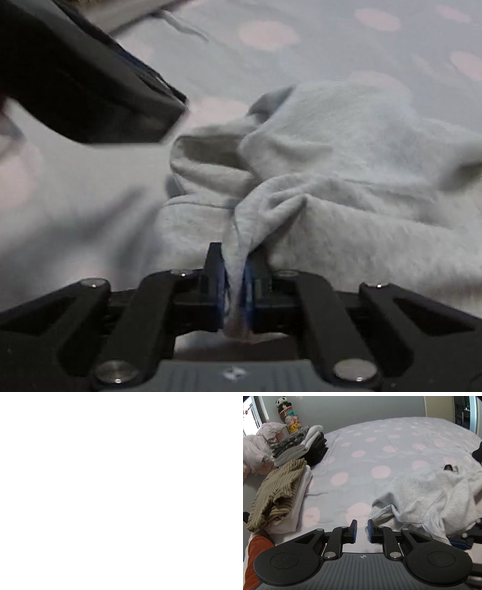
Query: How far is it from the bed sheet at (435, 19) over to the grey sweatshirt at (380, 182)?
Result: around 0.510 metres
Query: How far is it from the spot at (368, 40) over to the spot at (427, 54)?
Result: around 0.078 metres
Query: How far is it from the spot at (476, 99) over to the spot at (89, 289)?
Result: around 0.441 metres
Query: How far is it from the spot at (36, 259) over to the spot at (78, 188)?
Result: around 0.063 metres
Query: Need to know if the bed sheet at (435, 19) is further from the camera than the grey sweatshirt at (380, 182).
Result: yes
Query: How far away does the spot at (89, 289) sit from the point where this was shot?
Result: around 0.086 metres
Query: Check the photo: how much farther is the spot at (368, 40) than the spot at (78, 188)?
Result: around 0.178 metres
